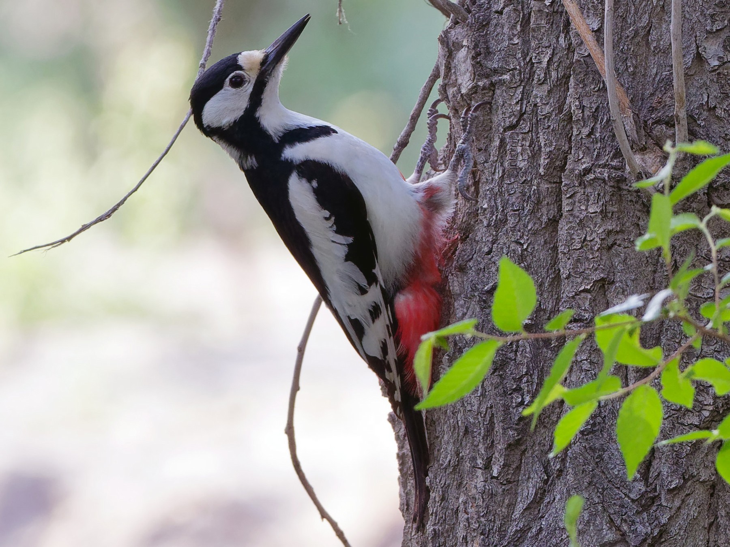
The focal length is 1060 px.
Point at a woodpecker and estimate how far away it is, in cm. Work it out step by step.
Location: (339, 219)
Edge pixels: (244, 51), (423, 514)
Apparent span = √((423 - 244)² + (514 - 51)²) = 496 px
True span ≈ 21.5 cm
Distance = focal length · true span / apparent span = 1060 · 21.5 / 496 = 45.9 cm
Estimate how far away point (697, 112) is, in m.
0.349
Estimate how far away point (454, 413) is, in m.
0.387
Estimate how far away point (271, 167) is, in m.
0.469
